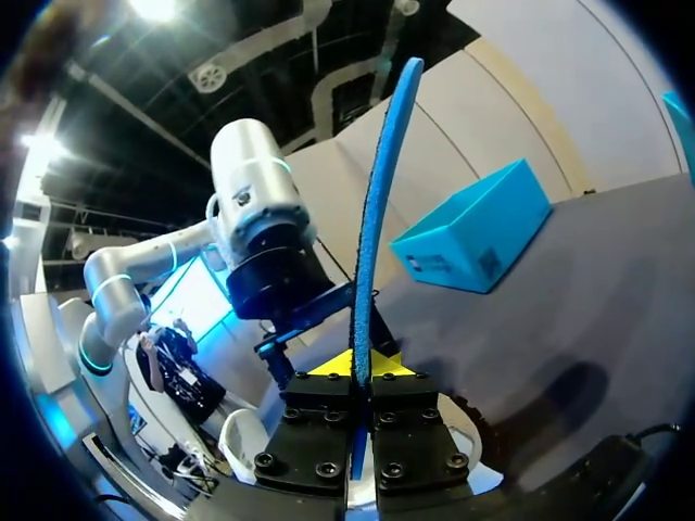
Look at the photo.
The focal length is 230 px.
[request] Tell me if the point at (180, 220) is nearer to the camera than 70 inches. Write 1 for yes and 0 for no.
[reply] 0
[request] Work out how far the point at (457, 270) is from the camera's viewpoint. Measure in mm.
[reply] about 409 millimeters
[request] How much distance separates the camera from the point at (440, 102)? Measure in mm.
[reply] about 1561 millimeters
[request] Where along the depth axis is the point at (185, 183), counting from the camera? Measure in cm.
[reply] about 339.5 centimeters
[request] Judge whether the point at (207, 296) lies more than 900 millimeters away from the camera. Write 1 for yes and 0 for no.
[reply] 1
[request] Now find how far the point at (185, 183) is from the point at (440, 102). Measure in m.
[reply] about 4.691 meters
